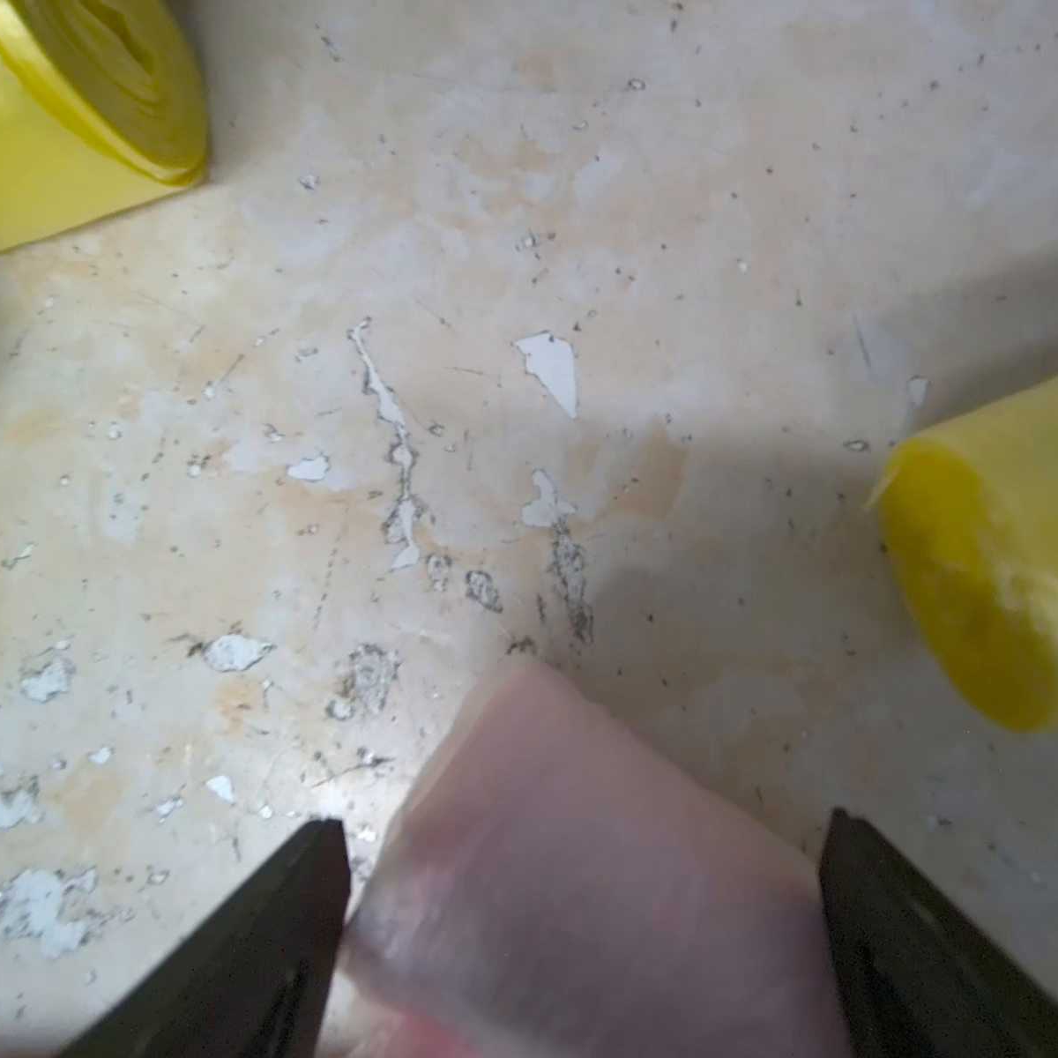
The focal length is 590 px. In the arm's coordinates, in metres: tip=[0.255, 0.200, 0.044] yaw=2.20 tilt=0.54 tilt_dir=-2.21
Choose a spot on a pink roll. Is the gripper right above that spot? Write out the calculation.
Pink roll: at (592, 870)
Spot straight below the gripper: (571, 852)
Gap right in the image ~ 0.004 m
Gap up in the image ~ 0.002 m
Image right, in the arm's axes = (cos(yaw), sin(yaw)) = (cos(2.20), sin(2.20)) = (-0.589, 0.808)
Image up, in the arm's axes = (-sin(yaw), cos(yaw)) = (-0.808, -0.589)
Move = gap right * image right + gap up * image up = 0.004 * (-0.589, 0.808) + 0.002 * (-0.808, -0.589) = (-0.004, 0.002) m
Target = tip + move = (0.255, 0.200) + (-0.004, 0.002) = (0.251, 0.202) m
Length of the move = sqrt((-0.004)**2 + 0.002**2) = 0.004 m
Lined up (within 0.02 m)? 0.004 < 0.02, so yes
